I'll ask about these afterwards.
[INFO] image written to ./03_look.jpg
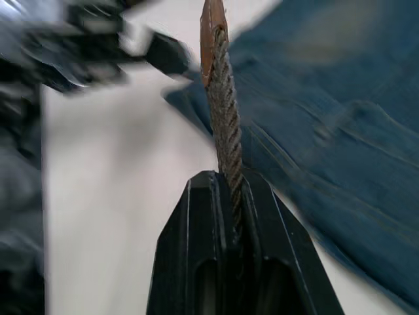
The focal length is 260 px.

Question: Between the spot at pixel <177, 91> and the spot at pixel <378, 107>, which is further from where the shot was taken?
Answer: spot at pixel <177, 91>

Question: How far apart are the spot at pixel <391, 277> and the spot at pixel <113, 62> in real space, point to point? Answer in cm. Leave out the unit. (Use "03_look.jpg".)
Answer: 24.8

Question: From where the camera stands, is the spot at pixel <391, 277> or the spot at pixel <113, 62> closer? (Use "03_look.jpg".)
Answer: spot at pixel <391, 277>

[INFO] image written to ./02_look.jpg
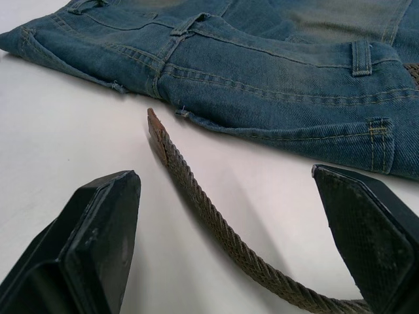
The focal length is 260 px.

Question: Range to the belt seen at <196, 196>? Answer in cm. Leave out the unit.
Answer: 14.1

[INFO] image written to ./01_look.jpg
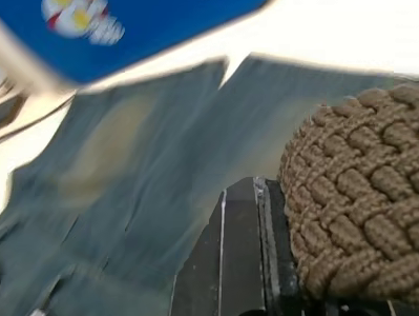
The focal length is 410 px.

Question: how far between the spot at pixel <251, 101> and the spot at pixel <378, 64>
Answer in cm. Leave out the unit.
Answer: 12.7

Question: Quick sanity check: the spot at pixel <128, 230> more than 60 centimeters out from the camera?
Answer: No.

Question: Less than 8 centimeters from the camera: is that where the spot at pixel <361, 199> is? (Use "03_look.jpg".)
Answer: No.

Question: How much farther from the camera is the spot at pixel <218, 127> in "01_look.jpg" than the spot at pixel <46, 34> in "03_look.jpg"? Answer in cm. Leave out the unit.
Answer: 24.6

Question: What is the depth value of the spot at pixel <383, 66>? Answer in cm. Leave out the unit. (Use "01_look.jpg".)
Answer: 36.1

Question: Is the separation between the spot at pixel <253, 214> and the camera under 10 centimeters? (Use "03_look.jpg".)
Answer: Yes.

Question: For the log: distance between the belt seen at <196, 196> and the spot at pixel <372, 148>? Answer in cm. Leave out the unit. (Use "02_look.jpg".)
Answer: 11.2

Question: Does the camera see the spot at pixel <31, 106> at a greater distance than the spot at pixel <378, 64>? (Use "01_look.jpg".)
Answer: Yes.

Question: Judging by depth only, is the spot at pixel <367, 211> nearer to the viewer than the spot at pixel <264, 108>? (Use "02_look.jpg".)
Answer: Yes.

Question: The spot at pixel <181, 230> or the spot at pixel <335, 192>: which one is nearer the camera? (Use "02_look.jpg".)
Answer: spot at pixel <335, 192>

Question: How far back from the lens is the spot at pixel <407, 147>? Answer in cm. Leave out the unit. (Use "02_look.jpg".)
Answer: 15.5

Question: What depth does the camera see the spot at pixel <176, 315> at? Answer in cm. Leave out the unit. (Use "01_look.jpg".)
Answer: 6.0

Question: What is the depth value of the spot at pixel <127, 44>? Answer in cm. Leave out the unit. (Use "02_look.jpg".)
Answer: 22.6

